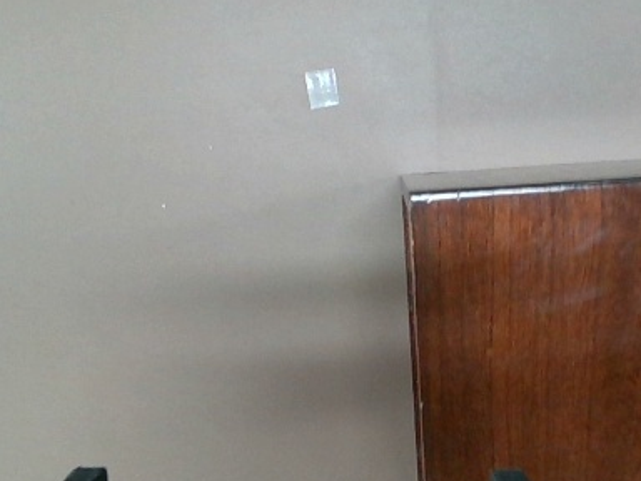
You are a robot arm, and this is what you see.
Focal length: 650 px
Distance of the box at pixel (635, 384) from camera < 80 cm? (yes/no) yes
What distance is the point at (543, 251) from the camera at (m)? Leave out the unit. 0.324
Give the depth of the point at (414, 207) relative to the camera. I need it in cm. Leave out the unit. 32.8
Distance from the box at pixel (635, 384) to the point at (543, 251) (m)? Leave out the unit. 0.086
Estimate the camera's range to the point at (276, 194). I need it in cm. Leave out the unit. 54.5
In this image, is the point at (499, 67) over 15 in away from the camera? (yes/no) yes
